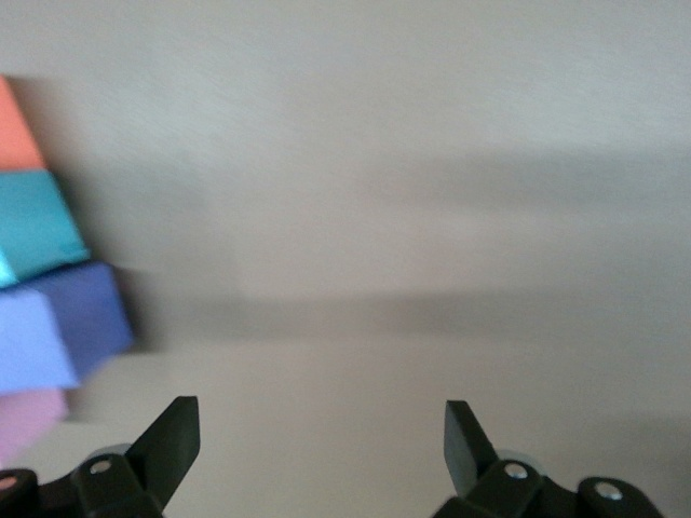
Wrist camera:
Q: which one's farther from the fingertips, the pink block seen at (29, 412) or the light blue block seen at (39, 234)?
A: the pink block
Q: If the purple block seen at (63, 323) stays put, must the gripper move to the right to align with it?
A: no
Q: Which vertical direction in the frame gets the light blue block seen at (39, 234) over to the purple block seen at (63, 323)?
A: down
